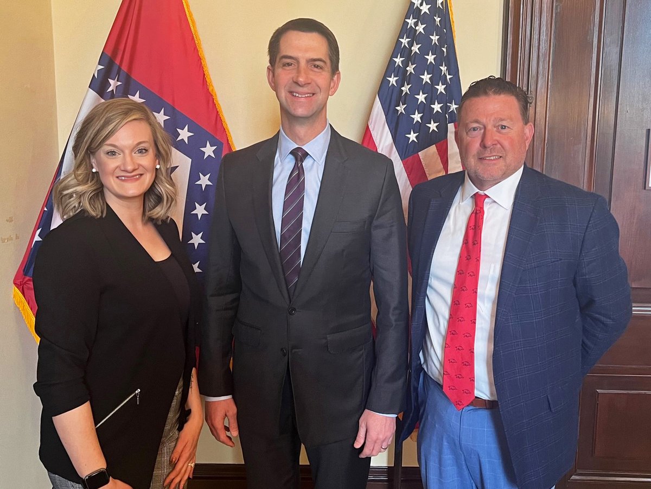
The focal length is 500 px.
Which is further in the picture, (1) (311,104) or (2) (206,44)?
(2) (206,44)

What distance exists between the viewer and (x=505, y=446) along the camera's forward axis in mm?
1521

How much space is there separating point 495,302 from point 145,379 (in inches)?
41.6

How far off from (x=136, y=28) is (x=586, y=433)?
289 centimetres

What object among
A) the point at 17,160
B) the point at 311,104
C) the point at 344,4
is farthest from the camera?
the point at 344,4

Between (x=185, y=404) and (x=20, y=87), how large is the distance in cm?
149

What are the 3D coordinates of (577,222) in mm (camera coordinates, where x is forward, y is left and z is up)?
(1456, -731, 64)

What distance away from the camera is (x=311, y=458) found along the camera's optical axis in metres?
1.69

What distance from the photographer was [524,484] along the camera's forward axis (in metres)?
1.48

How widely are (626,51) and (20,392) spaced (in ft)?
10.0

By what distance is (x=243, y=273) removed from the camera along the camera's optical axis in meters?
1.68

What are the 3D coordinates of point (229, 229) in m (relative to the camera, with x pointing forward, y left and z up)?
(1.69, 0.32, 0.05)

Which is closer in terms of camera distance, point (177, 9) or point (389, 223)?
point (389, 223)

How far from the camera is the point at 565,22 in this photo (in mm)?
2320

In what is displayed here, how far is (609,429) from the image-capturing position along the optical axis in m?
2.52

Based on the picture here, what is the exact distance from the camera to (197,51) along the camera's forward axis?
89.2 inches

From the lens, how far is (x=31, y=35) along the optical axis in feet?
7.18

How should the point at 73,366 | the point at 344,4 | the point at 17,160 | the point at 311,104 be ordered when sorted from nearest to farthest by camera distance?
the point at 73,366 → the point at 311,104 → the point at 17,160 → the point at 344,4

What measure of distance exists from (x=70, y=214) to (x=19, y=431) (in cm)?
113

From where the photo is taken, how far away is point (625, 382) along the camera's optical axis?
2.49m

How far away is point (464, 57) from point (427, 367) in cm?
155

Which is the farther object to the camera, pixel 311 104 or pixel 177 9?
pixel 177 9

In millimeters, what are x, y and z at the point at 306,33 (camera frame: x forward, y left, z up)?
(1613, 60, 678)
